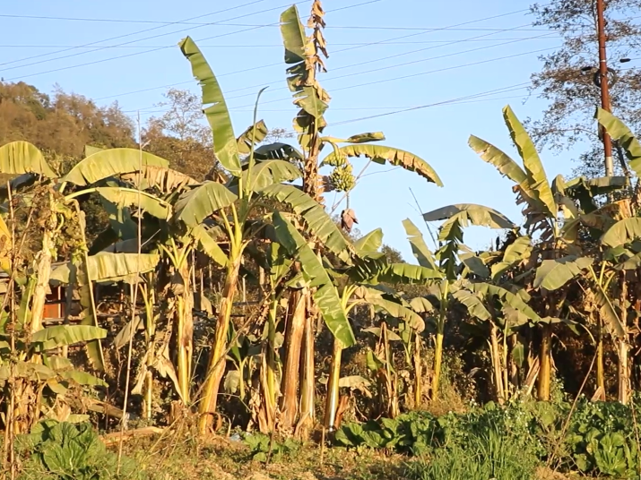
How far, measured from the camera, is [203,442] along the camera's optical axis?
391 inches

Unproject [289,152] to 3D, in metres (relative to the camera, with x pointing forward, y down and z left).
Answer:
(12.05, -1.16, 0.41)

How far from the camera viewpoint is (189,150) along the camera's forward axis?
24573 mm

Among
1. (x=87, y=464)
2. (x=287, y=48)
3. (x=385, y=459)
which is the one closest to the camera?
(x=87, y=464)

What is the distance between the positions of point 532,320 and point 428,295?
1.75 metres

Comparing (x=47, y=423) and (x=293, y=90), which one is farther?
(x=293, y=90)

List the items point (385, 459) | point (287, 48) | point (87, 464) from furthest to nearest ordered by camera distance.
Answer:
point (287, 48)
point (385, 459)
point (87, 464)

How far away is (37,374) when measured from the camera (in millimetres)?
8714

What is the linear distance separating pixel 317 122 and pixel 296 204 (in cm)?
154

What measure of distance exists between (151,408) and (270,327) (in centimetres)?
187

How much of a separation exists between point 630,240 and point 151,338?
6.25 m

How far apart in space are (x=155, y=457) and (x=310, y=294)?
11.8 feet

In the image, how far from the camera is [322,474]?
8962 mm

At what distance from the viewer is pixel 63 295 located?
1476cm

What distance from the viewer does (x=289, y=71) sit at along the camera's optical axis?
1151 centimetres

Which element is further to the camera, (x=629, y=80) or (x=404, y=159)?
(x=629, y=80)

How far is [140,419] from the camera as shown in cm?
1124

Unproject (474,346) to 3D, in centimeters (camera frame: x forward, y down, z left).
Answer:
(1414, 165, -240)

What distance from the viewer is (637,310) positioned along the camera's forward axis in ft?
42.4

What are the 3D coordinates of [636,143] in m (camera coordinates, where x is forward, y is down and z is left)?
(12.04, -1.28, -4.20)

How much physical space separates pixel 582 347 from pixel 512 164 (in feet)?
10.6

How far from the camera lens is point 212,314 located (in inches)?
486

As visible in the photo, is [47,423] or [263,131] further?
[263,131]
